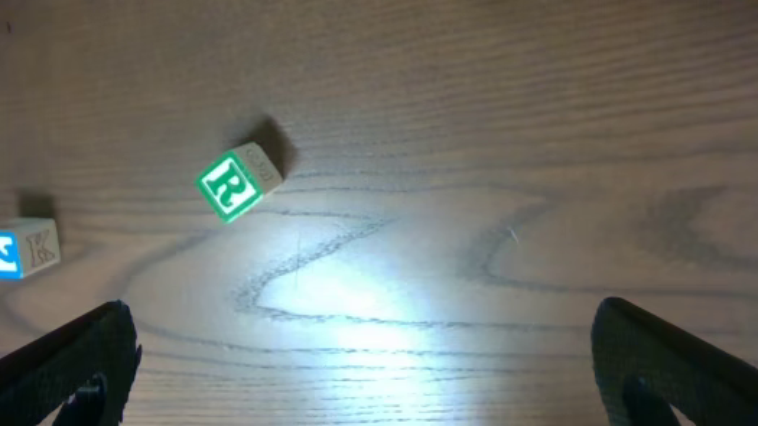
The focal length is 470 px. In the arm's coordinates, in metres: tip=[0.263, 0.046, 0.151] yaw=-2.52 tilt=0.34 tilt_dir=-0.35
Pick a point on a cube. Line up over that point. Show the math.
Cube: pixel (19, 246)
Going straight down, the gripper lands at: (417, 184)
Error right in the picture: about -0.234 m
Error up in the picture: about -0.044 m
Picture right, in the arm's axes = (cos(yaw), sin(yaw)) = (cos(-2.52), sin(-2.52)) = (-0.813, -0.582)
Picture up, in the arm's axes = (-sin(yaw), cos(yaw)) = (0.582, -0.813)
Move = error right * picture right + error up * picture up = -0.234 * (-0.813, -0.582) + (-0.044) * (0.582, -0.813) = (0.165, 0.172) m
New position = tip + move = (0.263, 0.046) + (0.165, 0.172) = (0.428, 0.218) m
Length of the move = sqrt(0.165^2 + 0.172^2) = 0.238 m
Already lined up (within 0.02 m)? 0.238 >= 0.02, so no
